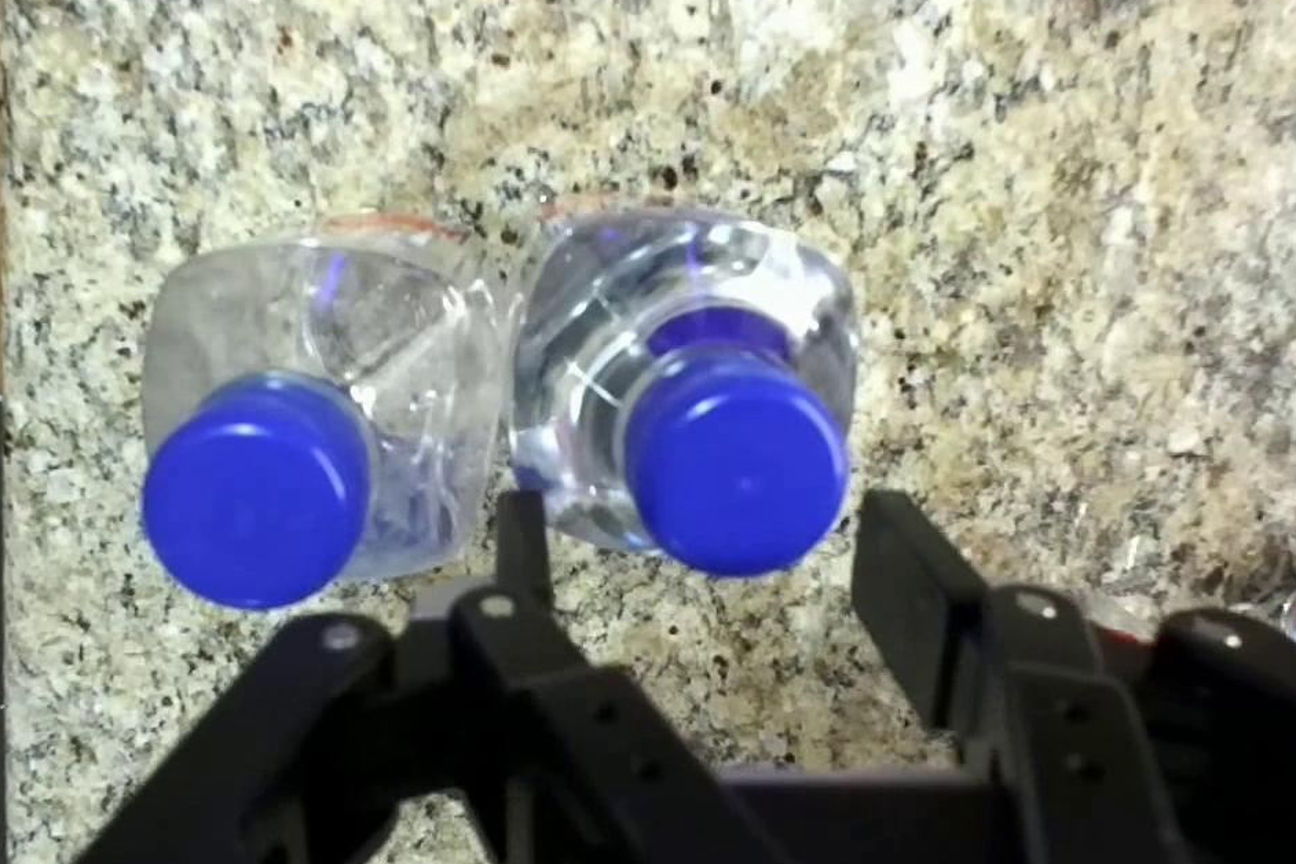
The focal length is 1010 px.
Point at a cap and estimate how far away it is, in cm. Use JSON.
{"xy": [253, 491], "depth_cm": 13.1}
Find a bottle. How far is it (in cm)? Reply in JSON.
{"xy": [688, 326], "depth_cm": 15.7}
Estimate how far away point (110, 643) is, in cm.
33.9
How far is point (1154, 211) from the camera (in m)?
0.305
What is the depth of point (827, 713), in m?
0.352
